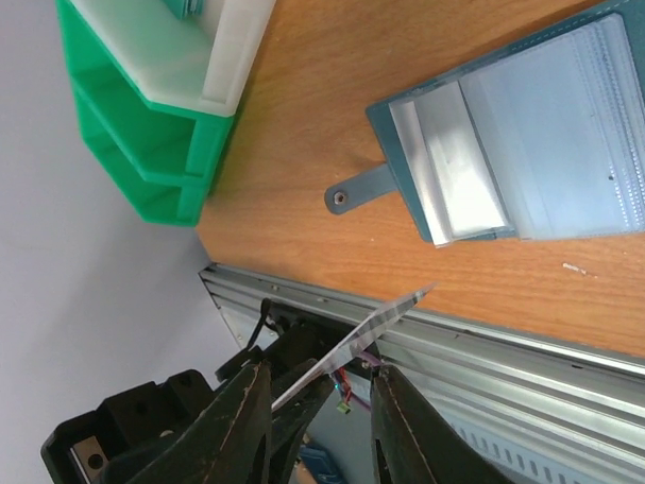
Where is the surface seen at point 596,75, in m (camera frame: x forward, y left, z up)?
(0.170, -0.112, 0.068)

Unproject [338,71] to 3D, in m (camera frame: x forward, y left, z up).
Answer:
(0.280, -0.011, 0.115)

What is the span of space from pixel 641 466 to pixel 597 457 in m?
0.027

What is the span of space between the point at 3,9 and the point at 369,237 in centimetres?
57.4

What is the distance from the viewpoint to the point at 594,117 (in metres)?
0.178

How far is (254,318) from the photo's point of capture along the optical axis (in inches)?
25.72

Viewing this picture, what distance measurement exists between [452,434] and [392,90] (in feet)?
0.762

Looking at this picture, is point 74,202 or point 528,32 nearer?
point 528,32

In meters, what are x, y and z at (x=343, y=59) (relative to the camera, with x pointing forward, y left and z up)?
(0.271, -0.014, 0.119)

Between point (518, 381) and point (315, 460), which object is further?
point (315, 460)

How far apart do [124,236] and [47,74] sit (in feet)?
0.816

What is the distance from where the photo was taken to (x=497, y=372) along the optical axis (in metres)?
0.330

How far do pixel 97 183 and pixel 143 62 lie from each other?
363 millimetres

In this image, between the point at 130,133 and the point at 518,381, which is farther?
the point at 130,133

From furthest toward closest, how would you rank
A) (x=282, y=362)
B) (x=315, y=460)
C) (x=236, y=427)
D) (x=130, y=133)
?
(x=315, y=460), (x=282, y=362), (x=130, y=133), (x=236, y=427)

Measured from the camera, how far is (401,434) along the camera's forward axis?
0.067 meters

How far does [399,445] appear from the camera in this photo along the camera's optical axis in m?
0.068

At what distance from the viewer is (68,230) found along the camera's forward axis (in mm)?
599

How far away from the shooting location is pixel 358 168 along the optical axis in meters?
0.316

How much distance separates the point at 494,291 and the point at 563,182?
10.6 cm

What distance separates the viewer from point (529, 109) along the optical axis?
19.5 cm

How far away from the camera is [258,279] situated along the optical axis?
0.571 meters

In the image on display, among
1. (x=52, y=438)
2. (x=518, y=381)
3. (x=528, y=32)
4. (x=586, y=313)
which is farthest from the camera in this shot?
(x=518, y=381)
